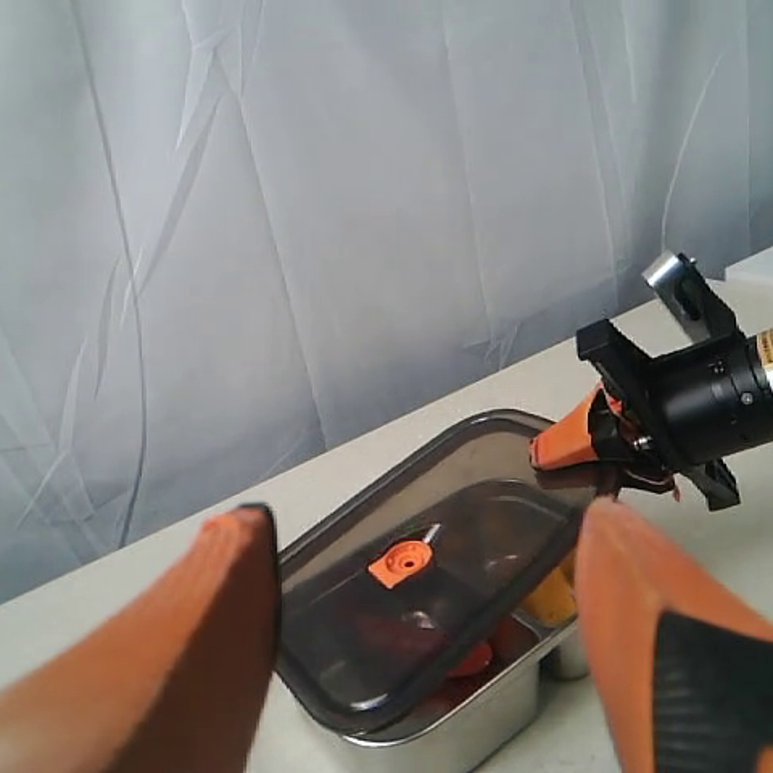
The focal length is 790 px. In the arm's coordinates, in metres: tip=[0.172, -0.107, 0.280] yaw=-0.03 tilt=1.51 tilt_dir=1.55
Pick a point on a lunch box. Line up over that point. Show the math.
Lunch box: at (461, 735)
Going straight down, the gripper lands: below the image
Offset right in the image ≈ -0.008 m
Offset up in the image ≈ 0.199 m
Image right, in the arm's axes = (cos(yaw), sin(yaw)) = (cos(-0.03), sin(-0.03)) = (1.000, -0.030)
Image up, in the arm's axes = (-sin(yaw), cos(yaw)) = (0.030, 1.000)
Move = offset right × image right + offset up × image up = -0.008 × (1.000, -0.030) + 0.199 × (0.030, 1.000) = (-0.002, 0.199) m
Target = tip + move = (0.172, -0.107) + (-0.002, 0.199) = (0.170, 0.092) m
Distance to move = √((-0.002)² + 0.199²) = 0.199 m
Lined up already (within 0.02 m)? 0.199 ≥ 0.02, so no
